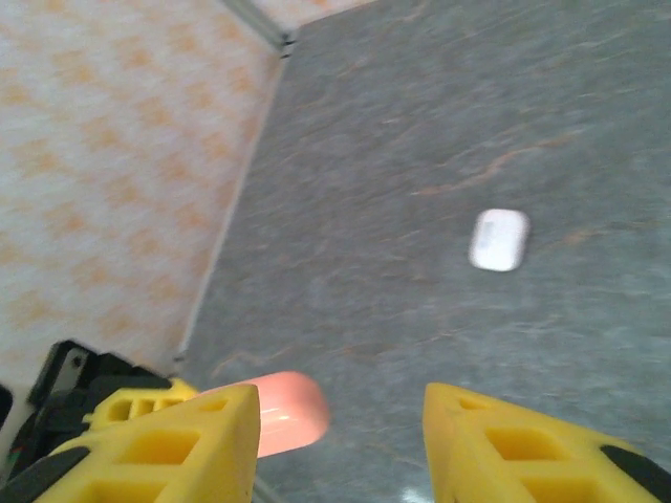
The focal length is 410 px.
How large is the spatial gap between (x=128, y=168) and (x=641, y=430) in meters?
0.74

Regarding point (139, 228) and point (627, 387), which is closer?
point (627, 387)

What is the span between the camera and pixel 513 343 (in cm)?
36.6

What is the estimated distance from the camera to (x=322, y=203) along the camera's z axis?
583mm

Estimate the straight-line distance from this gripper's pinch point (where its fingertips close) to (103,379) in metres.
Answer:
0.16

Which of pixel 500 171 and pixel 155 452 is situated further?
pixel 500 171

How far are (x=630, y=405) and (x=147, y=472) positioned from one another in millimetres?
354

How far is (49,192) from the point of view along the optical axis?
0.60m

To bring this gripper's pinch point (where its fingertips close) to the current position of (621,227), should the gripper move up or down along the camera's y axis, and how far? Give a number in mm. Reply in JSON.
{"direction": "up", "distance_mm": 52}

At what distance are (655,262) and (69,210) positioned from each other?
736mm

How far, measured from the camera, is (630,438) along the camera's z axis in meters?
0.30

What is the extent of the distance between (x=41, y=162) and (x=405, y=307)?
56.0 centimetres

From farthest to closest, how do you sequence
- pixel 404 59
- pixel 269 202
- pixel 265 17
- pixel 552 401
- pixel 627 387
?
pixel 265 17, pixel 269 202, pixel 404 59, pixel 552 401, pixel 627 387

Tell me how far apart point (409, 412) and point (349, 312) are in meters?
0.14

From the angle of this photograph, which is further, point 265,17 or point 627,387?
point 265,17

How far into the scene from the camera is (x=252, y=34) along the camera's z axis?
797mm

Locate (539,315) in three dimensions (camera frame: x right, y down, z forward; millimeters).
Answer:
(176, 60, 358)

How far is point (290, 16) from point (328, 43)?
0.14 m

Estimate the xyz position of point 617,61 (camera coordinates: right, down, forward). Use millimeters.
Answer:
(259, -174, 379)

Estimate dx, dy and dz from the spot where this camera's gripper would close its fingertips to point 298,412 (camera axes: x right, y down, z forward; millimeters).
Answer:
(-17, 31, 72)

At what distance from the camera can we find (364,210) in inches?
20.72

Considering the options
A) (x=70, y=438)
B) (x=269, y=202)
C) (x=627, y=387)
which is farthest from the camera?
(x=269, y=202)

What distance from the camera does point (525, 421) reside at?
0.07 metres

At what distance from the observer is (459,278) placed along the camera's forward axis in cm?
41.7

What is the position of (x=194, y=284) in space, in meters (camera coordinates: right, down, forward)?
(-0.282, 0.071, 0.795)

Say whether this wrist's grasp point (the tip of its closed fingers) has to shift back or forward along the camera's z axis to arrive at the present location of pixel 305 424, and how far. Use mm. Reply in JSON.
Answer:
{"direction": "forward", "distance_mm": 74}

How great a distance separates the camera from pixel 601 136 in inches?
14.49
